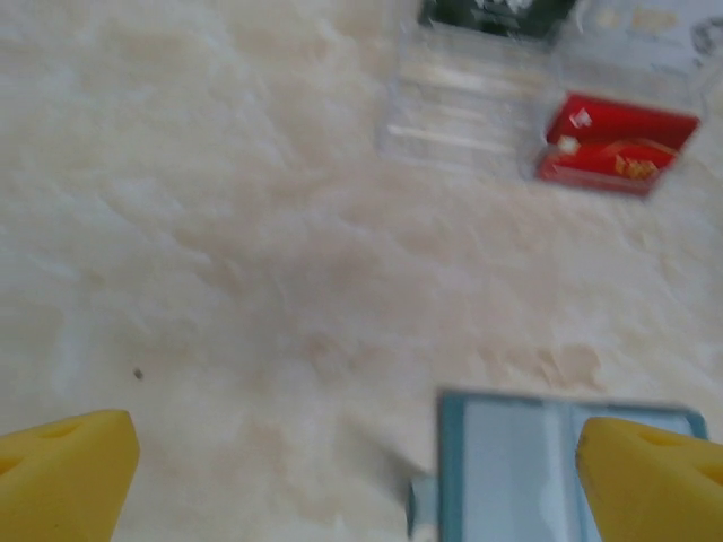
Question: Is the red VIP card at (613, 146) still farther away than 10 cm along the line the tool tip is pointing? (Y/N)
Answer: Y.

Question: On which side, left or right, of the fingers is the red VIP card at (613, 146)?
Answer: The answer is right.

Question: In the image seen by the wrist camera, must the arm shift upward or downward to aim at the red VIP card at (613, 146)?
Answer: Up, toward the red VIP card at (613, 146).

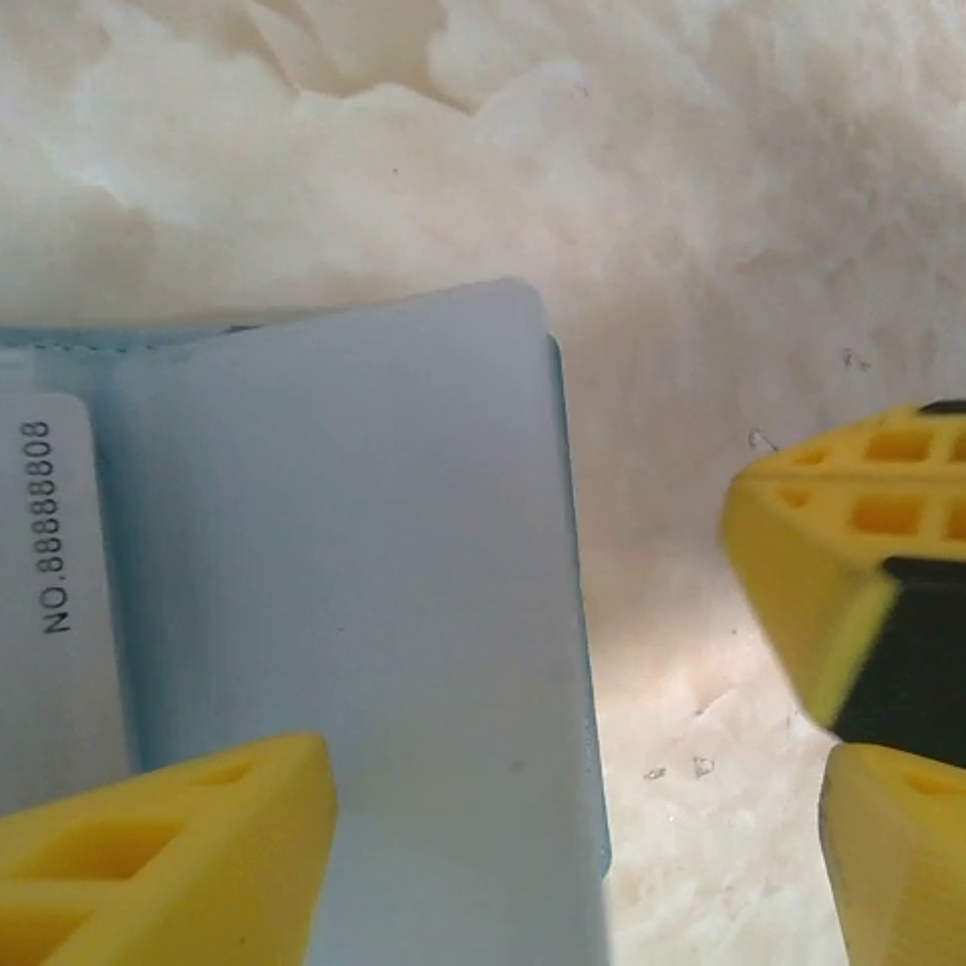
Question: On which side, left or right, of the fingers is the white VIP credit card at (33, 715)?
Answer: The answer is left.

